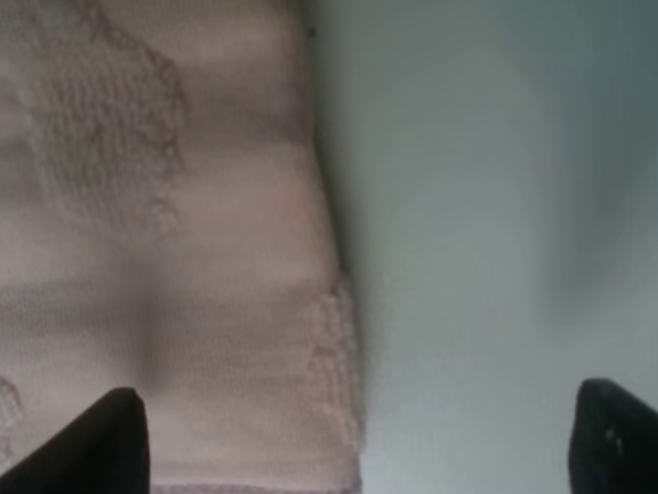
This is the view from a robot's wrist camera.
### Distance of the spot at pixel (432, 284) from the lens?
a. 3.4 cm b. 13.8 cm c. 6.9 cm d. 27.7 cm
b

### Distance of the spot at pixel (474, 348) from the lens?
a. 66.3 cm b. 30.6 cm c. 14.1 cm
c

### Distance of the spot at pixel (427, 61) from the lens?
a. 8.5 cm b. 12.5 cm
b

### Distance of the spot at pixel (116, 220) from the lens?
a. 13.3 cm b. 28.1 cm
a

